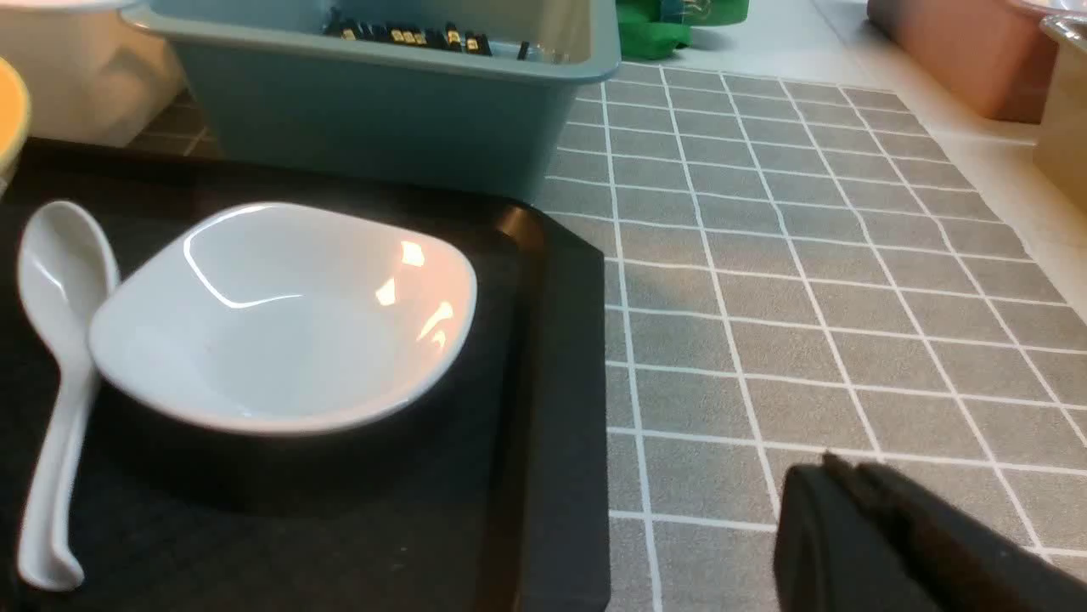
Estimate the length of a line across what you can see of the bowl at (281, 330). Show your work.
Actual size ≈ 13.6 cm
Opposite edges: (117, 289), (455, 357)
Size in pixels = sqrt((455 - 117)^2 + (357 - 289)^2) = 345 px
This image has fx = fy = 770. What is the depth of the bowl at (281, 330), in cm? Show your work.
Depth = focal length * actual size / size in pixels = 770 * 13.6 / 345 = 30.4 cm
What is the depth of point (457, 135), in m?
0.434
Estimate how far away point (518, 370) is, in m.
0.336
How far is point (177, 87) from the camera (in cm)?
52.6
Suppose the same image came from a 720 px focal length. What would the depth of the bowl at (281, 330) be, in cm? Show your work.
Depth = focal length * actual size / size in pixels = 720 * 13.6 / 345 = 28.4 cm
